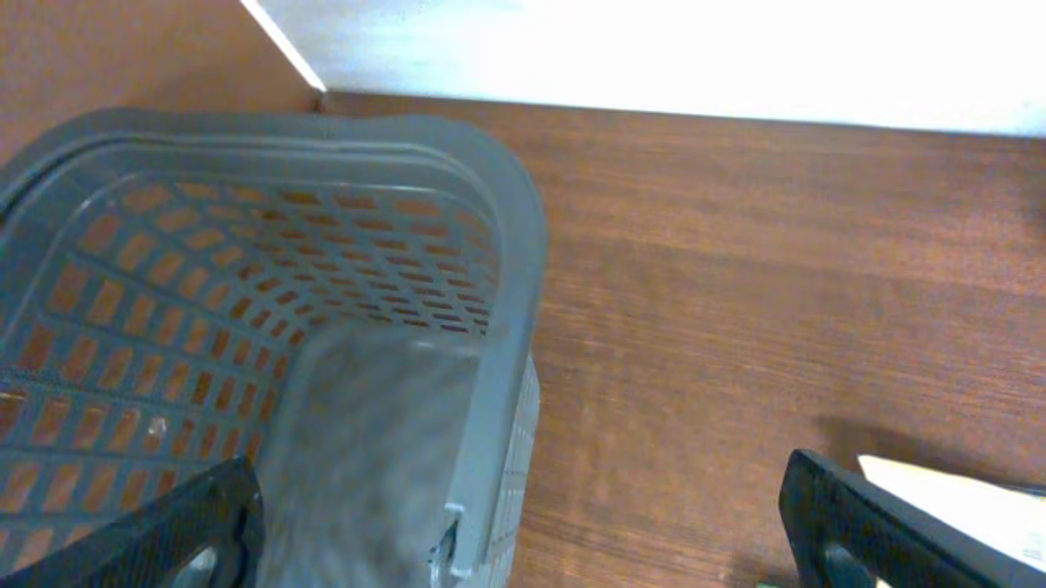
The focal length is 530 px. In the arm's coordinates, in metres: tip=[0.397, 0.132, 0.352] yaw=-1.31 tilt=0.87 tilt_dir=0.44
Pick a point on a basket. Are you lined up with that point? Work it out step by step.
Basket: pixel (270, 268)
Where the gripper would land if lowered straight down: (615, 509)
Offset right in the image ≈ -0.245 m
Offset up in the image ≈ 0.169 m
Image right, in the arm's axes = (cos(yaw), sin(yaw)) = (cos(-1.31), sin(-1.31)) = (0.258, -0.966)
Image up, in the arm's axes = (-sin(yaw), cos(yaw)) = (0.966, 0.258)
Move = offset right * image right + offset up * image up = -0.245 * (0.258, -0.966) + 0.169 * (0.966, 0.258) = (0.100, 0.280) m
New position = tip + move = (0.397, 0.132) + (0.100, 0.280) = (0.497, 0.412) m
Distance to move = sqrt(0.100^2 + 0.280^2) = 0.297 m
Lined up (within 0.02 m)? 0.297 >= 0.02, so no
